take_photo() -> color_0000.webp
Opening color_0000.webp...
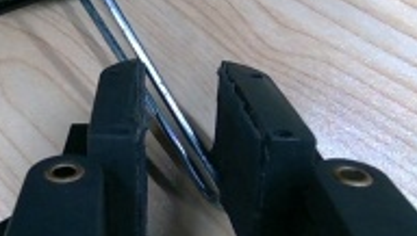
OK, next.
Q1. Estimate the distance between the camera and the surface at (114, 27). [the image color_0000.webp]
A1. 127 millimeters

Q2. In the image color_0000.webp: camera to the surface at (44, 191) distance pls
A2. 64 millimeters

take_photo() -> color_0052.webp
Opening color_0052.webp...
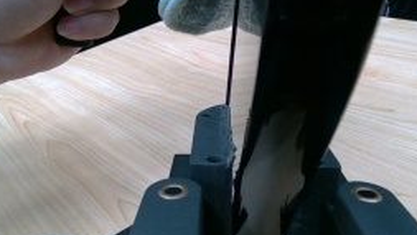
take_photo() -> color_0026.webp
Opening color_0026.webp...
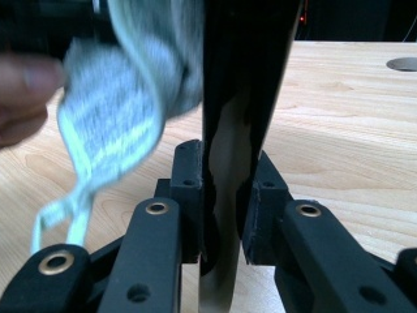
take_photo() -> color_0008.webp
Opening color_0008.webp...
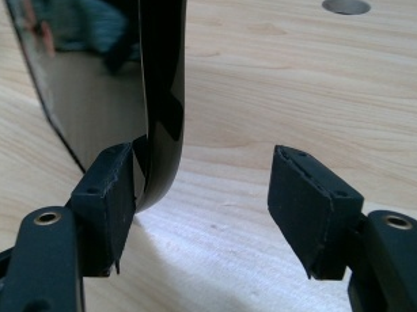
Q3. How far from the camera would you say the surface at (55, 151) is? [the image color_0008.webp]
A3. 191 millimeters

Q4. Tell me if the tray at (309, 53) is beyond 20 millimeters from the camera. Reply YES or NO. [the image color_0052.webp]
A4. YES

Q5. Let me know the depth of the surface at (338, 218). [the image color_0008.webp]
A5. 76 millimeters

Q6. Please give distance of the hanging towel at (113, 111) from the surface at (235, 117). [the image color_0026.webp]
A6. 83 millimeters

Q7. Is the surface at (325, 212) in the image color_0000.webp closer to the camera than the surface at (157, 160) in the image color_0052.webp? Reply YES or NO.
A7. YES

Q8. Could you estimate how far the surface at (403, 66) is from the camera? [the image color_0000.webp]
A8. 130 millimeters

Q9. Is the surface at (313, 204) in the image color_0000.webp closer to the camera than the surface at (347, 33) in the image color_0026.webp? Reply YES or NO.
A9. YES

